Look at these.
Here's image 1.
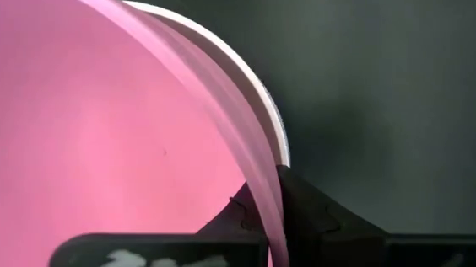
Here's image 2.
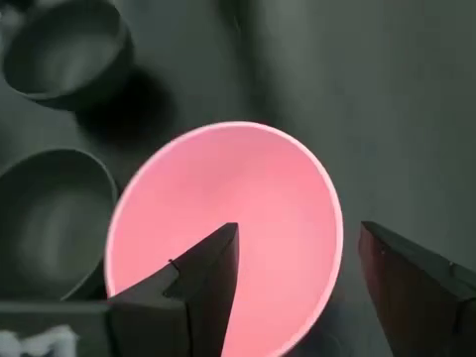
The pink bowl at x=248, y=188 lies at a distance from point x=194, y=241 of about 0.06 m.
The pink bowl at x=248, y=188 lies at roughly 0.25 m from the camera.
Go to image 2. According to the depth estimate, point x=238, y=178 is 0.25 m from the camera.
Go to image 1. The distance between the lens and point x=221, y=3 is 0.22 m.
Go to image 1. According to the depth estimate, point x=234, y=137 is 0.06 m from the camera.
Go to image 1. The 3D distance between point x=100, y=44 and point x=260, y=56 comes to 0.13 m.
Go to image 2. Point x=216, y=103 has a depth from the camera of 0.39 m.
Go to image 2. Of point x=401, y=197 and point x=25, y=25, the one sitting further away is point x=25, y=25.
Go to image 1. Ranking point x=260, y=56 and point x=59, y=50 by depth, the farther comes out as point x=260, y=56.
